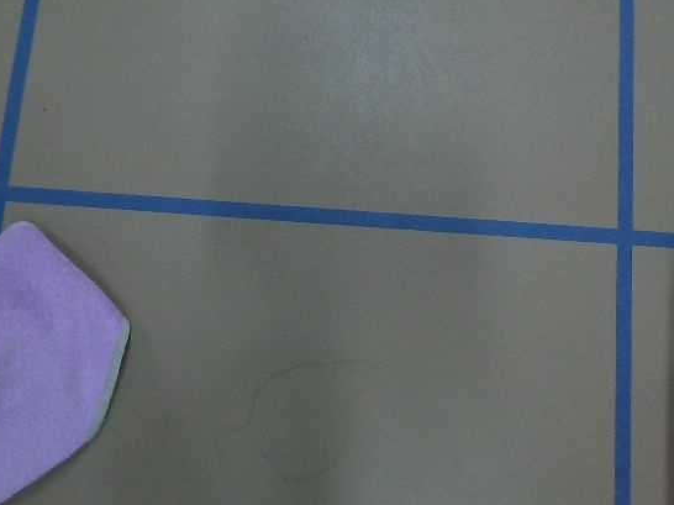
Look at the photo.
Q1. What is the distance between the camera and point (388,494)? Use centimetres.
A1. 34

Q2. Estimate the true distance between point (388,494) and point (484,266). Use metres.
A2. 0.15

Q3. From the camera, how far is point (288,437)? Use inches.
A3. 14

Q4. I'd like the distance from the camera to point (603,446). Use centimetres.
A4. 35

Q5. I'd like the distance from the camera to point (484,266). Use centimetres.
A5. 36

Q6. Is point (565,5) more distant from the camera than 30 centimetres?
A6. Yep

